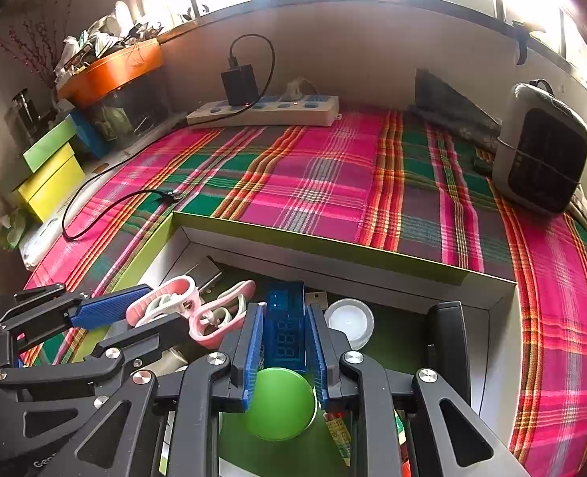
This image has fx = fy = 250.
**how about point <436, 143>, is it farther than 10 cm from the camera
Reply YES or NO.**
YES

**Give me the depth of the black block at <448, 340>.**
about 9.4 cm

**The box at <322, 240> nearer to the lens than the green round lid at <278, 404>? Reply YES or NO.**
NO

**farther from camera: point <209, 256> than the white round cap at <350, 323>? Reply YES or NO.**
YES

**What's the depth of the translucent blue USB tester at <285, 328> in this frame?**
about 12.0 cm

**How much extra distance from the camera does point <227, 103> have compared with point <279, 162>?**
about 12.1 cm

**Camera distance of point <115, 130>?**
about 38.7 cm

